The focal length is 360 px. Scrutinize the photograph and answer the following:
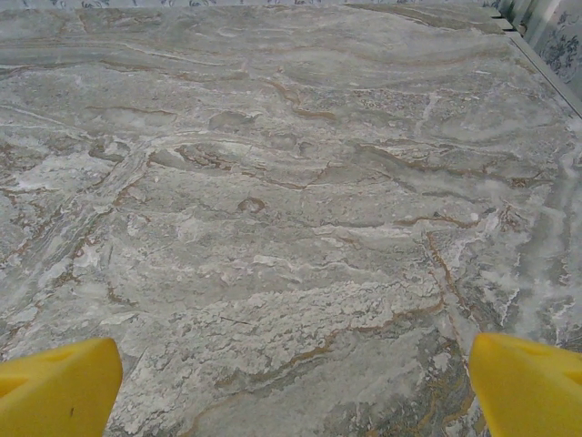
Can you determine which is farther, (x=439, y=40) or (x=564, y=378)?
(x=439, y=40)

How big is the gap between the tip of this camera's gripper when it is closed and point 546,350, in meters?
0.058

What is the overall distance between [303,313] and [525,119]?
217 mm

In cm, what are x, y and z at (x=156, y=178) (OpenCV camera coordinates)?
(-8.1, -2.4, 21.3)

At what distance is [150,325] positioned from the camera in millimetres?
158

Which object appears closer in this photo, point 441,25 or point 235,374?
point 235,374

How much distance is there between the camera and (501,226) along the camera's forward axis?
194 mm

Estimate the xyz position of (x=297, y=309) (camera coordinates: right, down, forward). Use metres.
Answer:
(0.003, 0.041, 0.164)

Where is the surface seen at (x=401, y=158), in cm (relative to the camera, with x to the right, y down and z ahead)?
(6.9, -3.8, 22.5)

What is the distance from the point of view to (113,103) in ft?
0.843

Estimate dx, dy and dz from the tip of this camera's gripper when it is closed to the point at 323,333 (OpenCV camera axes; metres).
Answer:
(0.013, 0.015, 0.063)

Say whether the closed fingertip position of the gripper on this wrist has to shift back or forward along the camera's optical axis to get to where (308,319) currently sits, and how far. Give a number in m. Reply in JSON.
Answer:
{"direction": "forward", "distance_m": 0.067}

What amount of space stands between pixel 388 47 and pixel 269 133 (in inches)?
6.05

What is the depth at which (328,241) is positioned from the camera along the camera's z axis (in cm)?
18.6

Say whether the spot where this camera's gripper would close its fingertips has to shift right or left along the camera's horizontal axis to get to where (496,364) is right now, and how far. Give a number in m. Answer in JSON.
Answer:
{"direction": "right", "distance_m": 0.047}

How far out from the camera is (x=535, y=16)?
40.2cm

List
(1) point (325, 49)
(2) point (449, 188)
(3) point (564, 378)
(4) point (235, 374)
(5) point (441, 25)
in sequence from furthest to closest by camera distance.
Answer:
(5) point (441, 25)
(1) point (325, 49)
(2) point (449, 188)
(4) point (235, 374)
(3) point (564, 378)

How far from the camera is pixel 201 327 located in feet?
0.517

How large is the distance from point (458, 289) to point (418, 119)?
5.15 inches

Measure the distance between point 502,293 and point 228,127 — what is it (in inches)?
7.43

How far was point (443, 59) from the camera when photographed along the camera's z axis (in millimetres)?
299

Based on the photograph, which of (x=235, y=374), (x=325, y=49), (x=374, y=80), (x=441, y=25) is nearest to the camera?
(x=235, y=374)

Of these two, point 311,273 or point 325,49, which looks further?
point 325,49

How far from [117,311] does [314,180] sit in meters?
0.125

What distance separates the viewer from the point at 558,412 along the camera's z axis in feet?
0.213

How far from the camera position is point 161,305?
0.164 m

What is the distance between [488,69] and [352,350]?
0.265 meters
